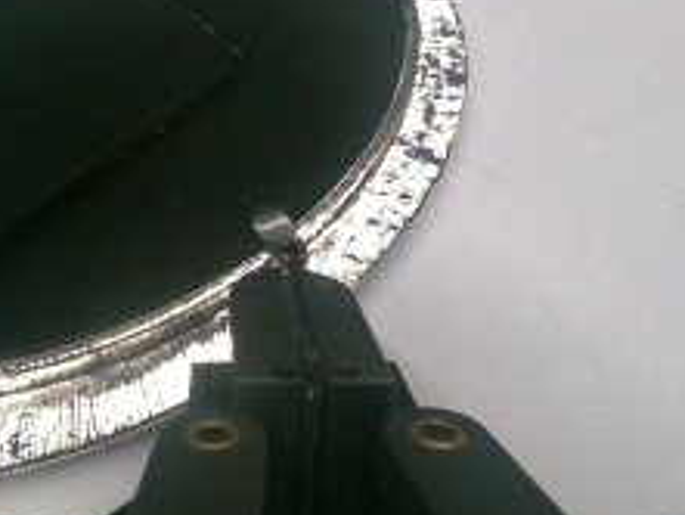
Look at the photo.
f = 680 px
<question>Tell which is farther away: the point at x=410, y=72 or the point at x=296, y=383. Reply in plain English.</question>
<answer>Between the point at x=410, y=72 and the point at x=296, y=383, the object deeper in the scene is the point at x=410, y=72.</answer>
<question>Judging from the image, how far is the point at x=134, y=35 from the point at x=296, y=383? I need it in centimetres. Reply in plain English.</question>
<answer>The Euclidean distance from the point at x=134, y=35 to the point at x=296, y=383 measures 9.2 centimetres.</answer>
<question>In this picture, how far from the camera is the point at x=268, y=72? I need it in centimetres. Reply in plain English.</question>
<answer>The distance between the lens and the point at x=268, y=72 is 13.2 centimetres.</answer>
